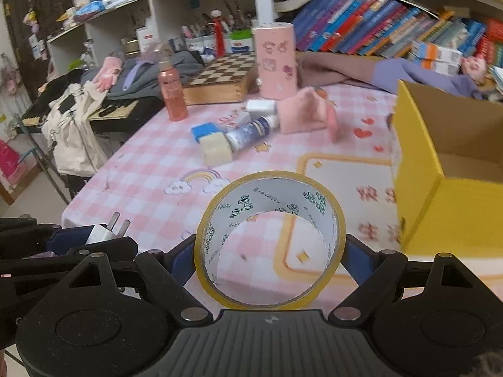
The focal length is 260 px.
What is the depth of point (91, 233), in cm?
15.4
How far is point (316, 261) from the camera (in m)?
0.266
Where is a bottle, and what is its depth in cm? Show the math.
Location: (252, 132)
Endpoints: (249, 122), (258, 141)
Size in pixels = sqrt((258 - 249)^2 + (141 - 122)^2) = 21 px
Real size ≈ 3.5 cm
Depth = focal length * real size / size in pixels = 260 * 3.5 / 21 = 43.3 cm
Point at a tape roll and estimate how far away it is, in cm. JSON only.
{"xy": [285, 192], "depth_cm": 15.7}
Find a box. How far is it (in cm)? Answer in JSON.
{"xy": [473, 168], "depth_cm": 34.7}
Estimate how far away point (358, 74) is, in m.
0.579
